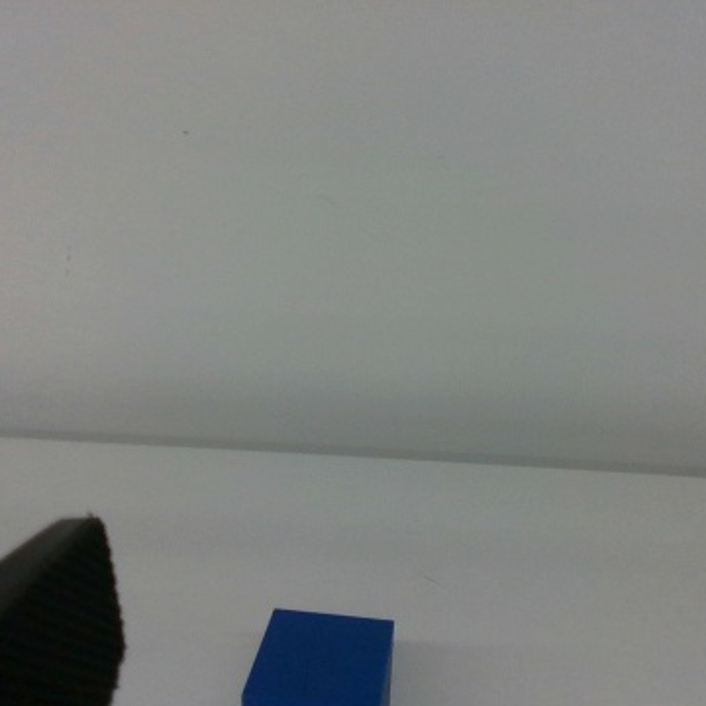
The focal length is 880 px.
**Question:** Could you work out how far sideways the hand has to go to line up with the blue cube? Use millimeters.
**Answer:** left by 40

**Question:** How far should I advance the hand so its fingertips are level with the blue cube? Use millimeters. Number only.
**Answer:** 213

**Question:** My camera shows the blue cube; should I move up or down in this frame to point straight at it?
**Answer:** down

